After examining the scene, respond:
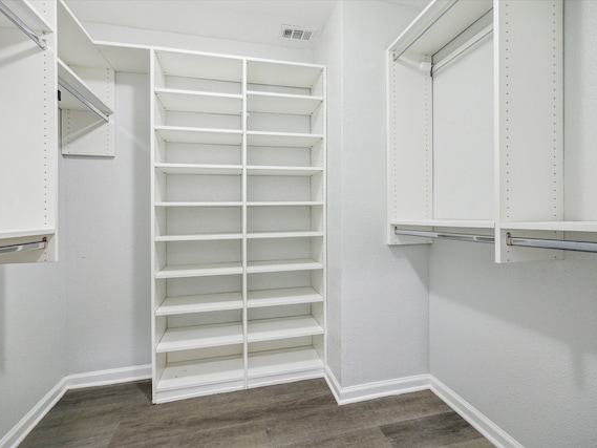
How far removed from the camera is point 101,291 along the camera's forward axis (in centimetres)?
188

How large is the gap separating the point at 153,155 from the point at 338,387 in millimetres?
1896

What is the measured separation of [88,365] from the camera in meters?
1.86

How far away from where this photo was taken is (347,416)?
1628 mm

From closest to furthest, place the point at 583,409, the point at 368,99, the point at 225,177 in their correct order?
the point at 583,409
the point at 368,99
the point at 225,177

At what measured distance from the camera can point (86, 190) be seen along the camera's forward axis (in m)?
1.85

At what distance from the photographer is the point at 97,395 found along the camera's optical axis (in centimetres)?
177

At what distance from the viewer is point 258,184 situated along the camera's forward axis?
6.95 ft

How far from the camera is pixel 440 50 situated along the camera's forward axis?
68.2 inches

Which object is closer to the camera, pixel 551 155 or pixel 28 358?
pixel 551 155

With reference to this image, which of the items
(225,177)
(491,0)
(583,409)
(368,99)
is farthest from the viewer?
(225,177)

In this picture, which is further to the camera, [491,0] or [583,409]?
[491,0]

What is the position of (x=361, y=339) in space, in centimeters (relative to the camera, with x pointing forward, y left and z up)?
(177, -41, -76)

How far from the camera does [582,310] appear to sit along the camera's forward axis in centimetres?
110

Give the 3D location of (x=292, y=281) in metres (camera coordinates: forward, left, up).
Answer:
(2.21, 0.06, -0.48)

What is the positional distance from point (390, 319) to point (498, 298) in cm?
63

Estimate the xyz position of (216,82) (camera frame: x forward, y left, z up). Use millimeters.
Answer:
(2068, 645, 1107)

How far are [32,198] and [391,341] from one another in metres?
2.12

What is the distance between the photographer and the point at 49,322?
165cm

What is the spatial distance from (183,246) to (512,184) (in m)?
1.99

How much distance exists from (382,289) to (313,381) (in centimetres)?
85

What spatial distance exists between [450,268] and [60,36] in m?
2.71

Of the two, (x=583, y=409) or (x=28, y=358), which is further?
(x=28, y=358)
